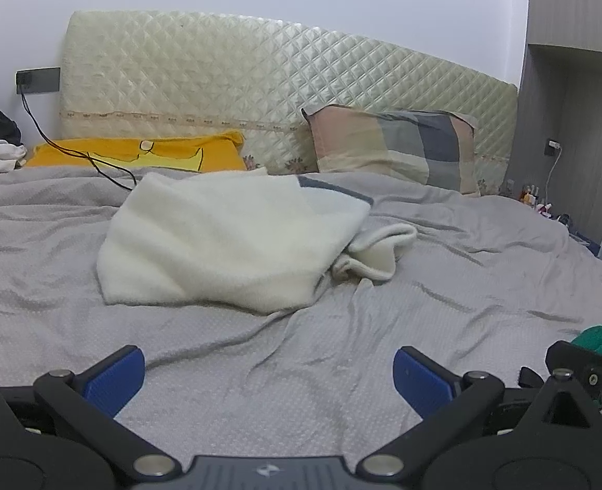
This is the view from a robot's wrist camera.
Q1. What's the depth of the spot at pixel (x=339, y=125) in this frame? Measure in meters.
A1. Approximately 1.17 meters.

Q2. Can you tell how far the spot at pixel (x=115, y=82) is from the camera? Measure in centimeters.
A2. Approximately 103 centimeters.

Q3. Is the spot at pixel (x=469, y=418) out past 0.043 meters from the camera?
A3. Yes.

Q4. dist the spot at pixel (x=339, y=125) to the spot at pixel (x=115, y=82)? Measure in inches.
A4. Approximately 28 inches.

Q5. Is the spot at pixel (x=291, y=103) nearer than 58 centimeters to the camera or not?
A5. No.

